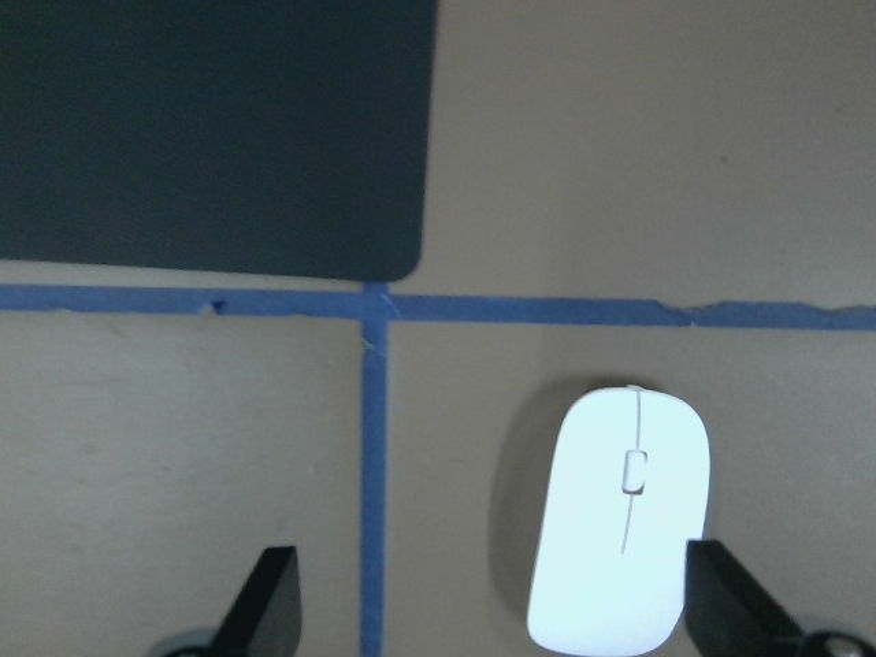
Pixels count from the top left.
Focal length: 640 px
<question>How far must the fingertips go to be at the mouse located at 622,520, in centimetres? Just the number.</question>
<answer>8.6</answer>
